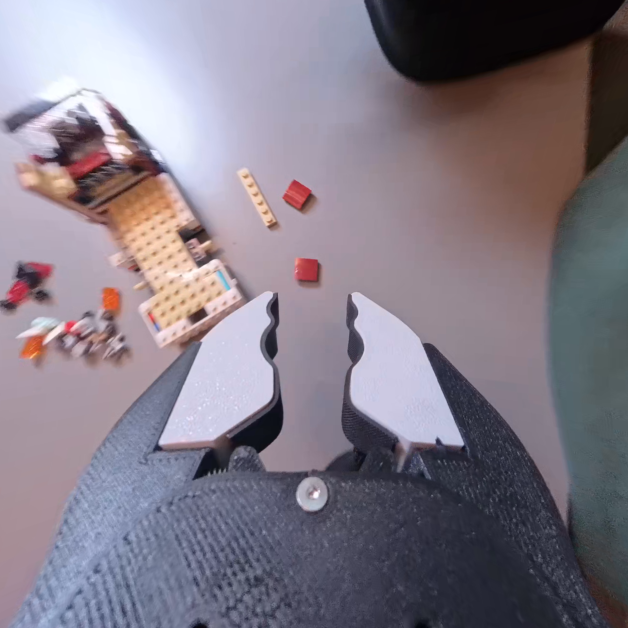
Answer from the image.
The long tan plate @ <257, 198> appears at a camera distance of 199 millimeters.
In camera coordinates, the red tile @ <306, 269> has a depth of 197 millimeters.
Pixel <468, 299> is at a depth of 195 millimeters.
